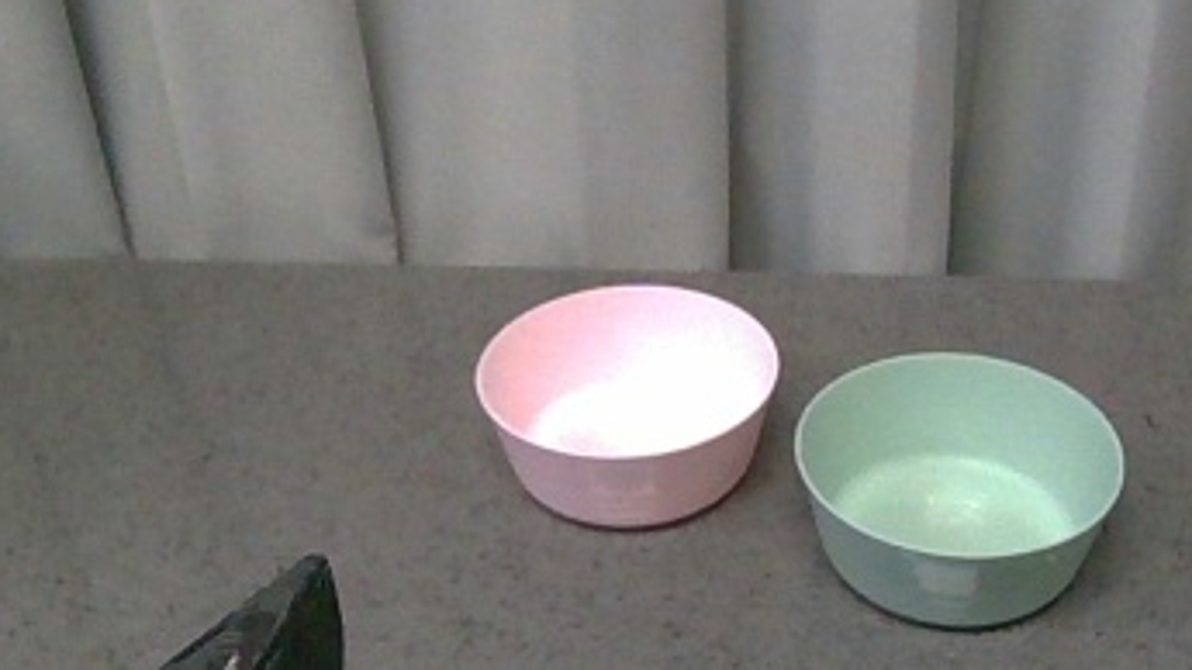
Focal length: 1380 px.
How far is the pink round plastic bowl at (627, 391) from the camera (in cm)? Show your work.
Real span ~ 11.3 cm
Opposite edges: (481, 405), (765, 405)
Span in pixels = 765 - 481 = 284 px
Distance from the camera = focal length * real span / span in pixels = 1380 * 11.3 / 284 = 54.9 cm
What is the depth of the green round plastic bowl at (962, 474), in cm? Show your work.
Real span ~ 11.4 cm
Opposite edges: (810, 490), (1121, 490)
Span in pixels = 1121 - 810 = 311 px
Distance from the camera = focal length * real span / span in pixels = 1380 * 11.4 / 311 = 50.6 cm
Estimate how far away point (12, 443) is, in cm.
58.5
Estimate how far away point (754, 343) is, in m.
0.57
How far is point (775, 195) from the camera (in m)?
0.72
